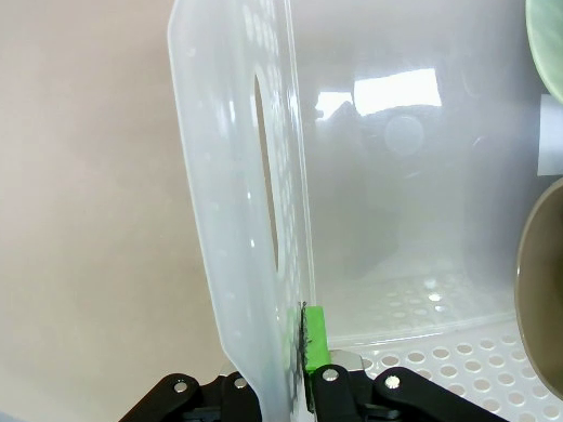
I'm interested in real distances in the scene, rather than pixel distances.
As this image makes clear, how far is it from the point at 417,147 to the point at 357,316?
9.9 cm

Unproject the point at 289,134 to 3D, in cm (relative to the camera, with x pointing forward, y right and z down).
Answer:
(18.0, 0.4, -3.5)

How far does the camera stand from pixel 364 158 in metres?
0.189

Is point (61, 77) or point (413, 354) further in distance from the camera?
point (413, 354)

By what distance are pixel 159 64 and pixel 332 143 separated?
3.53 inches

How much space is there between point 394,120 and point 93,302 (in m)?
0.200

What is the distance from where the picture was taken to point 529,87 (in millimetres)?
170

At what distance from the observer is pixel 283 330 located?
10.0 cm

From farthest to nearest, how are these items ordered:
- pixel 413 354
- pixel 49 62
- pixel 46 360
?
pixel 46 360 > pixel 413 354 > pixel 49 62

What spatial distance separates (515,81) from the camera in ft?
0.559

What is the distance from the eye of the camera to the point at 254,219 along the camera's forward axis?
0.263ft

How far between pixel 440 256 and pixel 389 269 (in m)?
0.030

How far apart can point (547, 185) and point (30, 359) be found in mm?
382

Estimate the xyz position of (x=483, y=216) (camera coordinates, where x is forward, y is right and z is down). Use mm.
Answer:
(196, 111, 3)

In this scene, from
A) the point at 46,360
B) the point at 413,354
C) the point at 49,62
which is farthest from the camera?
the point at 46,360

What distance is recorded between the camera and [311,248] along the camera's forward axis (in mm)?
206

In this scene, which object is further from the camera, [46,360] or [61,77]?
[46,360]

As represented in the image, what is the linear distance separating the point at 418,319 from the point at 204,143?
0.603ft

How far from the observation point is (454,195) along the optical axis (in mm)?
193

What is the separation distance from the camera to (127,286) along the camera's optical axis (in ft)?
0.686

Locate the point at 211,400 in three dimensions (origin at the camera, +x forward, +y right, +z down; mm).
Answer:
(96, -19, 51)

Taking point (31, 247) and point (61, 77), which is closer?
point (61, 77)

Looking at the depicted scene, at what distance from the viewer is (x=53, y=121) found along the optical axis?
17.9cm
